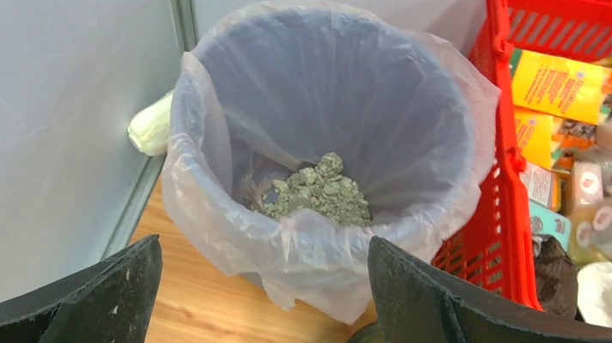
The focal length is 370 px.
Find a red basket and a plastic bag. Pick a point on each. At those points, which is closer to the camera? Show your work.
Red basket: at (563, 22), depth ~ 48.2 cm
Plastic bag: at (310, 82), depth ~ 41.1 cm
Compare the depths: 41.1 < 48.2
Closer to the camera: plastic bag
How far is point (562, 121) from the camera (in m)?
0.484
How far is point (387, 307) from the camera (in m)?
0.125
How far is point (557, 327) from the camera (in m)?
0.065
